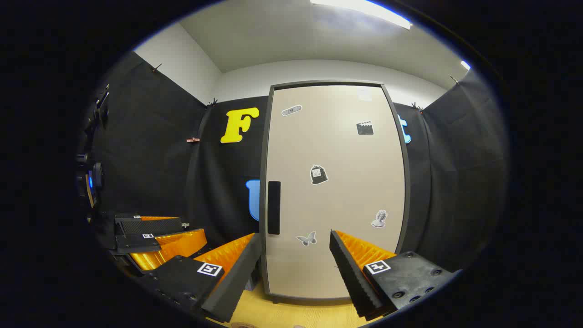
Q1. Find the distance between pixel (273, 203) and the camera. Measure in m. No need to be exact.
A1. I'd estimate 0.32 metres.

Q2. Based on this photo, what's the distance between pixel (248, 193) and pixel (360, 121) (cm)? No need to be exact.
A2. Close to 76 centimetres.

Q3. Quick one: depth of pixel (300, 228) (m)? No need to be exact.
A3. Looks like 0.32 metres.

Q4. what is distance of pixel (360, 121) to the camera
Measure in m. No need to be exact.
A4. Pixel (360, 121) sits about 0.33 metres away.

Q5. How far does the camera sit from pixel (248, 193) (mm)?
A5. That's 855 millimetres.

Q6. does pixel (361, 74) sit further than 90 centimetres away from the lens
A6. yes

